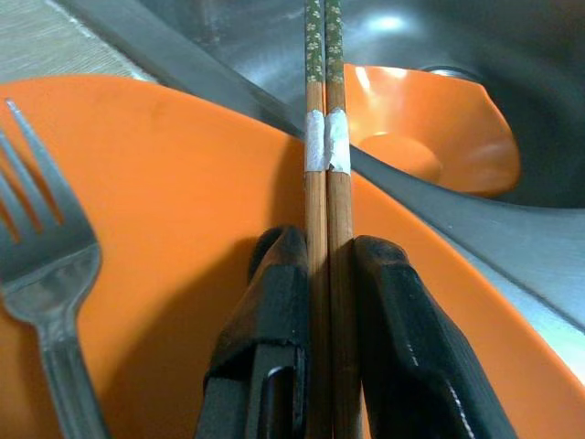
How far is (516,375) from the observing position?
3.47 inches

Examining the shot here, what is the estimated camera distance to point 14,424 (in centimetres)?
8.4

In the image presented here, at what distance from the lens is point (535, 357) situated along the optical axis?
0.296 feet

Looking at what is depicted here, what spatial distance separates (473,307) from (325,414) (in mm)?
48

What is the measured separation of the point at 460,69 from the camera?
505mm

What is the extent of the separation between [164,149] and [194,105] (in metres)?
0.019

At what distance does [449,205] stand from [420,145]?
0.291 m

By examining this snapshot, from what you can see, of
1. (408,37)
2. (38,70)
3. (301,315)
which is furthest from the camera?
(408,37)

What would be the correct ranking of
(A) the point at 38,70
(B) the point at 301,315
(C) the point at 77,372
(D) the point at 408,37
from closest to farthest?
(B) the point at 301,315 < (C) the point at 77,372 < (A) the point at 38,70 < (D) the point at 408,37

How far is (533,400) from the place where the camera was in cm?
8.5

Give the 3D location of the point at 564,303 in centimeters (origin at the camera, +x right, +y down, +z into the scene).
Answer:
(8.2, 2.5, 11.4)

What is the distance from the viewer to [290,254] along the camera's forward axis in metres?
0.088

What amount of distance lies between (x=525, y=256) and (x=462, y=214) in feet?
0.078

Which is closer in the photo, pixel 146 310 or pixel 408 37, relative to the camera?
pixel 146 310

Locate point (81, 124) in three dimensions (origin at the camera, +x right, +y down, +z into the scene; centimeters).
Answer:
(-7.4, -3.3, 12.3)

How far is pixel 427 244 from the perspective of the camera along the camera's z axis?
0.335 ft

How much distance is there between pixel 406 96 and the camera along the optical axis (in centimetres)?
39.7

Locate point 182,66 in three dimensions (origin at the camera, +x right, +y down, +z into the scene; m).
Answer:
(-0.055, -0.074, 0.173)

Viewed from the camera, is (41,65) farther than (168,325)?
Yes

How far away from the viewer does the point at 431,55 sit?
514 mm

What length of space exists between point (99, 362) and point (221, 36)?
1.163 feet

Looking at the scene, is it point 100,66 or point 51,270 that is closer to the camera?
point 51,270

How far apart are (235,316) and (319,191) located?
0.170 feet
